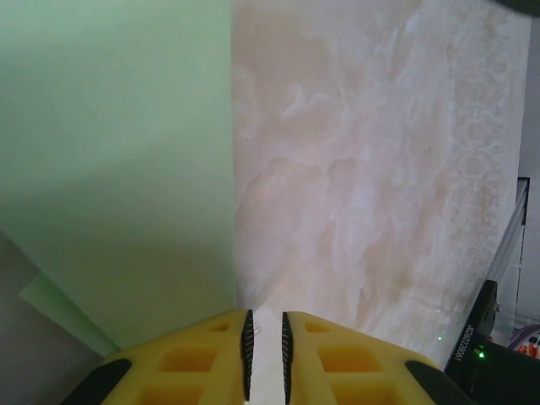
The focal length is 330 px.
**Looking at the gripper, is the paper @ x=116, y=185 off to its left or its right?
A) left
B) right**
A)

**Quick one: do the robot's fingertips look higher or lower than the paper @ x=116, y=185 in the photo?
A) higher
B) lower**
B)

